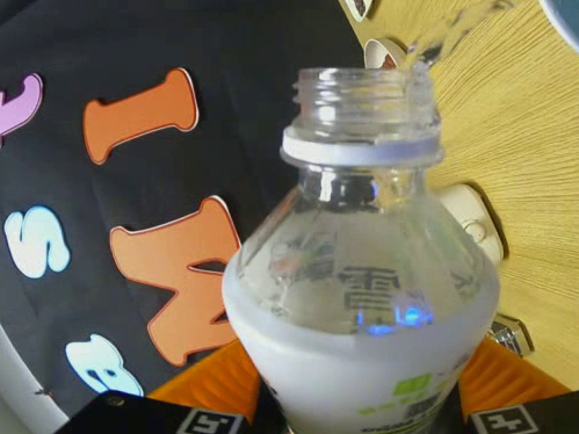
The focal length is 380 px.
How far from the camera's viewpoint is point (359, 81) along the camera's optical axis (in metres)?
0.07

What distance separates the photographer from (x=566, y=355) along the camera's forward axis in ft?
1.42

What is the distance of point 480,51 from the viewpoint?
13.67 inches

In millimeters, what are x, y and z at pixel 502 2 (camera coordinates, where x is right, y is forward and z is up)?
(197, 265, 232)

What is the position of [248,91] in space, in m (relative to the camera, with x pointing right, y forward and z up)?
(-0.087, 0.707, 0.278)

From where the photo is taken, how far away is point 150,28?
0.75 m

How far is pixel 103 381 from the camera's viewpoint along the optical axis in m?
0.77

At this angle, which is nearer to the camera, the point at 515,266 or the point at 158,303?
the point at 515,266

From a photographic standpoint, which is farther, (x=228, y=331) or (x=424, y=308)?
(x=228, y=331)

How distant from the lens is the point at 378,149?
73 mm

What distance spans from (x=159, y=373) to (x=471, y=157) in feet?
2.56

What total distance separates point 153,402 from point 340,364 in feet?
0.19

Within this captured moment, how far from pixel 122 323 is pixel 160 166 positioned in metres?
0.40

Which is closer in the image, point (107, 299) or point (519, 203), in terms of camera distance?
point (519, 203)

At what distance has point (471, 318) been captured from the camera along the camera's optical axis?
73 mm

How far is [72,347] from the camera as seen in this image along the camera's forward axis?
784 mm

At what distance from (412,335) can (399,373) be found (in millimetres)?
10

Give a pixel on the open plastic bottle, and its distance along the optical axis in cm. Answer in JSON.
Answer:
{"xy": [360, 288], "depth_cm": 7.5}
